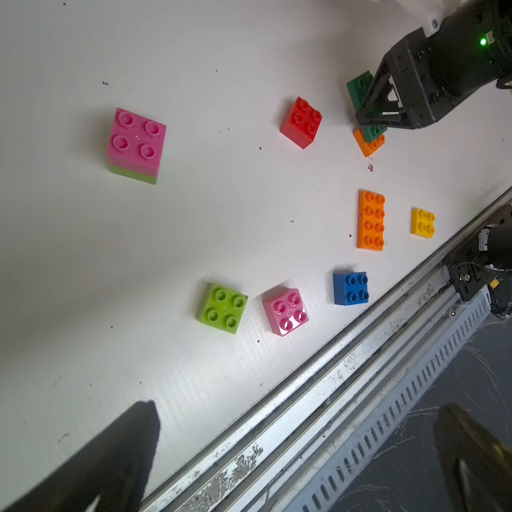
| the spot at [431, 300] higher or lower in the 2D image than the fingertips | higher |
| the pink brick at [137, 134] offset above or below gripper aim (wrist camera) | 69 millimetres up |
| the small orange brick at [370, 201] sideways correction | 88 millimetres right |
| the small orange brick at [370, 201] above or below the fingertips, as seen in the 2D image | above |
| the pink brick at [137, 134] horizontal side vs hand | left |
